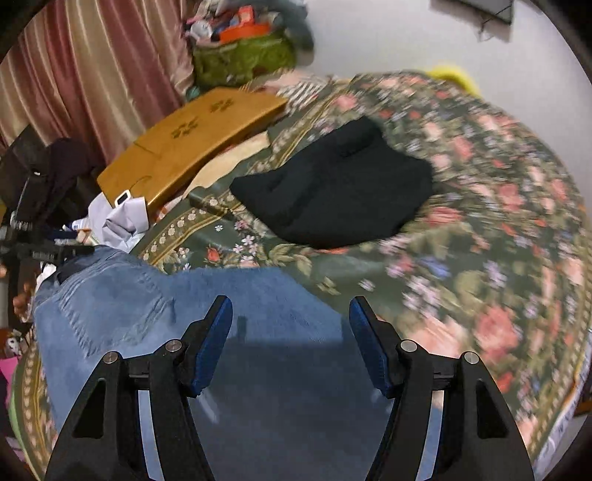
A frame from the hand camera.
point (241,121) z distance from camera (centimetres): 48
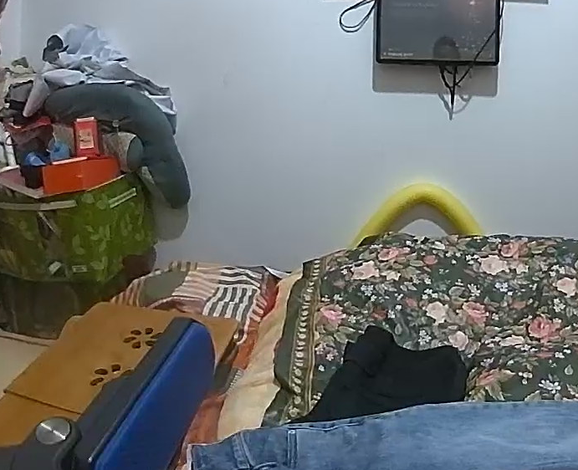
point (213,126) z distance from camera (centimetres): 182
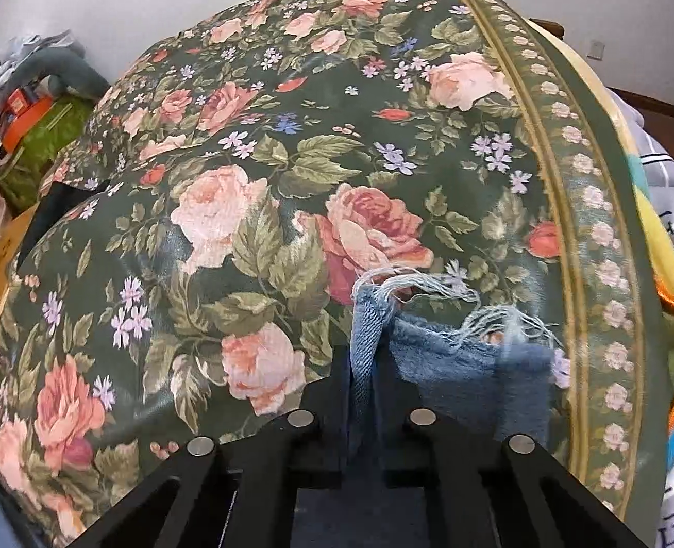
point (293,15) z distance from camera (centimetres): 27
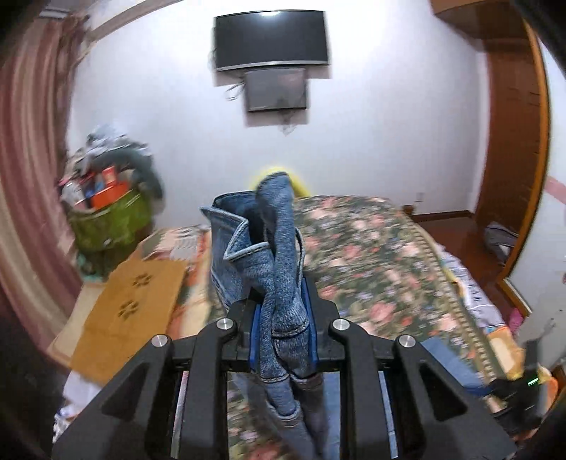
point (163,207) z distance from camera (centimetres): 153
